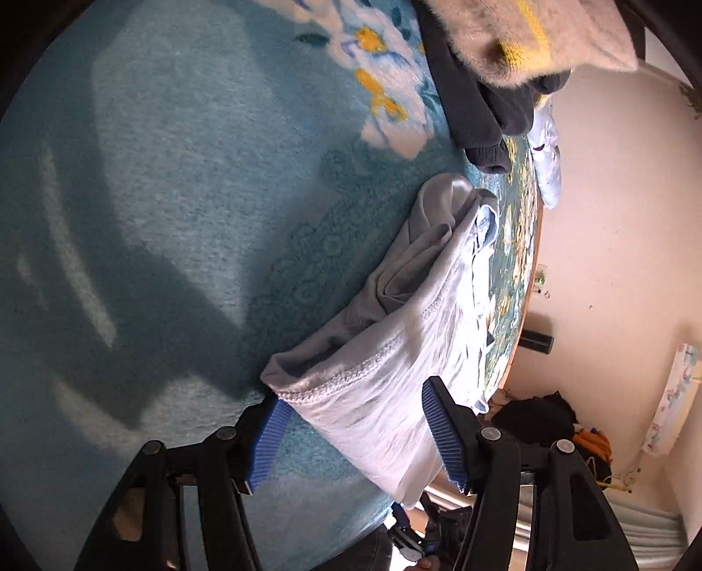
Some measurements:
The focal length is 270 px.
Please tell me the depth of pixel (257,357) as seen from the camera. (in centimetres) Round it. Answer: 10 cm
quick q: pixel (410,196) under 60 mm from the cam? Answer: no
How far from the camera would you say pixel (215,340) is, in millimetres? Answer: 85 mm
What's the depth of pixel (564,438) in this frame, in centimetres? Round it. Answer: 131 cm
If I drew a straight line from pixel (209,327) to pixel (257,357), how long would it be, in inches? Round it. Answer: 1 in
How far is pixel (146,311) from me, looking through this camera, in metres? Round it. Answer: 0.06 m
